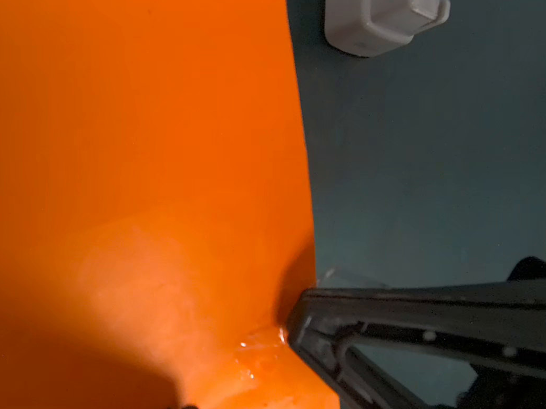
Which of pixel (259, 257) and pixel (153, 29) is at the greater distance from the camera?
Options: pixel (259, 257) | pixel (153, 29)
pixel (259, 257)
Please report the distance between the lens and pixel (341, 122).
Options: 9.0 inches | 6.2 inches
9.0 inches
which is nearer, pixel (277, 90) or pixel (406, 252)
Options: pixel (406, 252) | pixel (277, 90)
pixel (277, 90)
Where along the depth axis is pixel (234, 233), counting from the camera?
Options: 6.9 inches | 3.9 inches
3.9 inches
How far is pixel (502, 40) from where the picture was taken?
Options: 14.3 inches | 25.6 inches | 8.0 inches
14.3 inches
